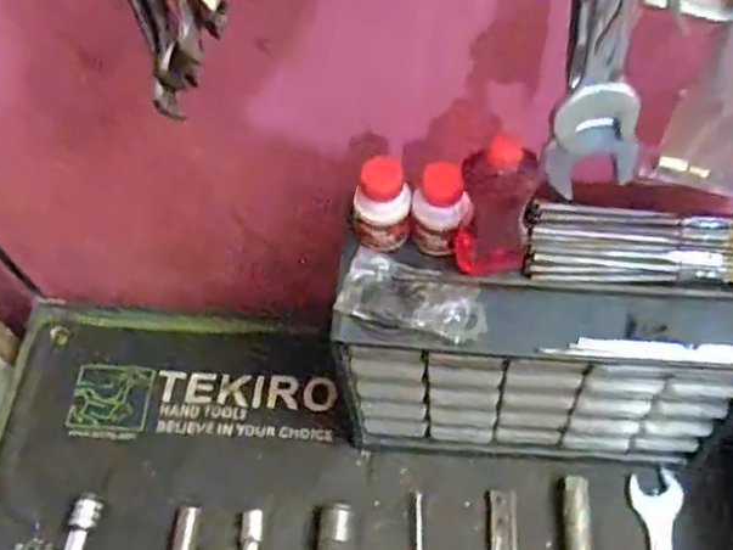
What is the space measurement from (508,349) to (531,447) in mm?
176

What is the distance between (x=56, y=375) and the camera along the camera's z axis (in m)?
0.732

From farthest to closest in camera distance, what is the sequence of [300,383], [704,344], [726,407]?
[300,383], [726,407], [704,344]

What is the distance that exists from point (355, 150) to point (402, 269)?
101 mm

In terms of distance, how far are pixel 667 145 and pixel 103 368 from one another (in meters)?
0.547

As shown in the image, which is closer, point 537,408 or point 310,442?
point 537,408

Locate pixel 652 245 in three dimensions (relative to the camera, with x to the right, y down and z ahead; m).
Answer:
(0.195, -0.020, 0.525)

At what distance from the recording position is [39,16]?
0.523 metres

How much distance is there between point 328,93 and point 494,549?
390mm

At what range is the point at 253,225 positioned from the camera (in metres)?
0.645

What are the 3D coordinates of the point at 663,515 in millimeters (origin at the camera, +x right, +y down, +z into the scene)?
(249, 202, 645)

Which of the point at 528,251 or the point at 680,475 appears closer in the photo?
the point at 528,251

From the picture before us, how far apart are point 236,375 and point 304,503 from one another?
0.467ft

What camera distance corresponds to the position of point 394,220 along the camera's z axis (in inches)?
20.67

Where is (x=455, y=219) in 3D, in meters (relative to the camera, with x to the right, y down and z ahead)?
(0.060, -0.037, 0.523)

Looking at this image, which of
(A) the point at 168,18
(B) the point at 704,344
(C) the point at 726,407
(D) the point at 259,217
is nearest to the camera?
(A) the point at 168,18

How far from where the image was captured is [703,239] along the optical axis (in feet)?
1.708

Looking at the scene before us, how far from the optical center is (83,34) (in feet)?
1.770

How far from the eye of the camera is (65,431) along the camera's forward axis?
710mm

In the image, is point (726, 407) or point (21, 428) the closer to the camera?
point (726, 407)

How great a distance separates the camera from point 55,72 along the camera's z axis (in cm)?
55.8

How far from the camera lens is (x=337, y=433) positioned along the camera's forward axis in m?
0.695

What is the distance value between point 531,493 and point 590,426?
8.5cm
